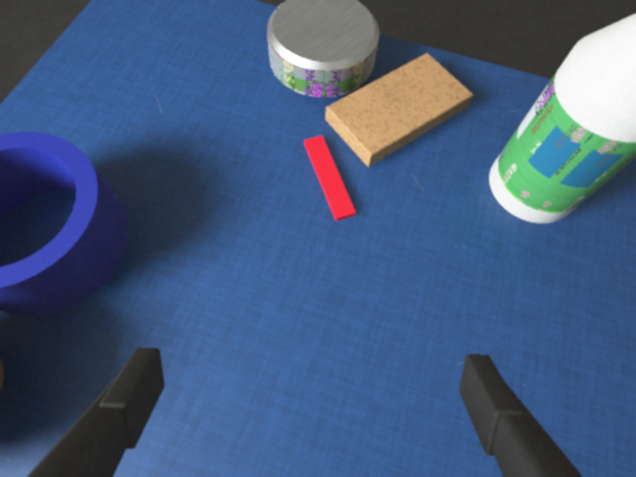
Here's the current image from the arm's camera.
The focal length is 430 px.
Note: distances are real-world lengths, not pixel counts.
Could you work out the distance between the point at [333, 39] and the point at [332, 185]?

approx. 0.111 metres

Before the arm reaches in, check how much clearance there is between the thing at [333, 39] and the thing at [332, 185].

approx. 0.037 metres

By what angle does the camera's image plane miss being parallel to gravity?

approx. 65°

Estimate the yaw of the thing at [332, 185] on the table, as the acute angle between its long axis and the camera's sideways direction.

approx. 71°

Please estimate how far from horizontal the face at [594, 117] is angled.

approx. 90°

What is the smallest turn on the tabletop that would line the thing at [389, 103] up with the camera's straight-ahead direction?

approx. 51°

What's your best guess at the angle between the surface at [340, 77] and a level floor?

approx. 90°

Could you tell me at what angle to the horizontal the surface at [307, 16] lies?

approx. 0°

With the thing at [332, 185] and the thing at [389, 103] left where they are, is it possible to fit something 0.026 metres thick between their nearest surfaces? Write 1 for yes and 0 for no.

0

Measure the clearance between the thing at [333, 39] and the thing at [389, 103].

approx. 0.008 metres

